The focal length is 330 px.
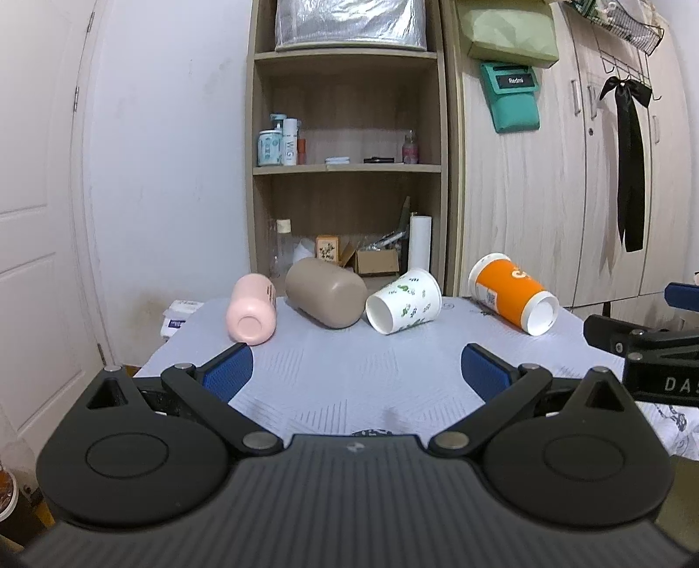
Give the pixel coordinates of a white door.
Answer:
(39, 219)

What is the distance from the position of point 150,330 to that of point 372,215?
1060mm

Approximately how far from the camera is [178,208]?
108.9 centimetres

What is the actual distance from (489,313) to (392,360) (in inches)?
7.84

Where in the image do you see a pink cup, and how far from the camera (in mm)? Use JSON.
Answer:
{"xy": [250, 315], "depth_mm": 345}

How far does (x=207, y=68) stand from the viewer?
37.65 inches

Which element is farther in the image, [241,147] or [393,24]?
[241,147]

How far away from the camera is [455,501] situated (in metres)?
0.042

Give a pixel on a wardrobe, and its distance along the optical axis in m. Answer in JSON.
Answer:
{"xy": [545, 197], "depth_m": 0.701}

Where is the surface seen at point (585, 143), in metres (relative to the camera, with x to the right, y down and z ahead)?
(0.626, -0.345, 0.663)

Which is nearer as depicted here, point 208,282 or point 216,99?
point 216,99

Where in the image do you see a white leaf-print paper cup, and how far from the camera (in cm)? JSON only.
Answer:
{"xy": [404, 301], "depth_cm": 38.5}

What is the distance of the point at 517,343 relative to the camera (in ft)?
1.173

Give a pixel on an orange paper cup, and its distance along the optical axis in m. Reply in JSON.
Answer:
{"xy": [513, 299], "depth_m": 0.392}

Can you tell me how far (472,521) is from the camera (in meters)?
0.037

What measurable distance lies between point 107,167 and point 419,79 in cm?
122.6

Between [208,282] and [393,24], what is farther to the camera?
[208,282]

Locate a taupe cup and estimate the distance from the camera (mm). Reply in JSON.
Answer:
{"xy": [325, 292], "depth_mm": 390}

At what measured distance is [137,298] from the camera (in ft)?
3.829

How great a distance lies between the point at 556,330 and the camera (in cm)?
38.2

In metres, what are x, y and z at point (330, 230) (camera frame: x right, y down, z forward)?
(-0.072, -0.131, 1.044)

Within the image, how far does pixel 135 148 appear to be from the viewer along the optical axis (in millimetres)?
1005

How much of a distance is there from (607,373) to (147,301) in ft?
4.776
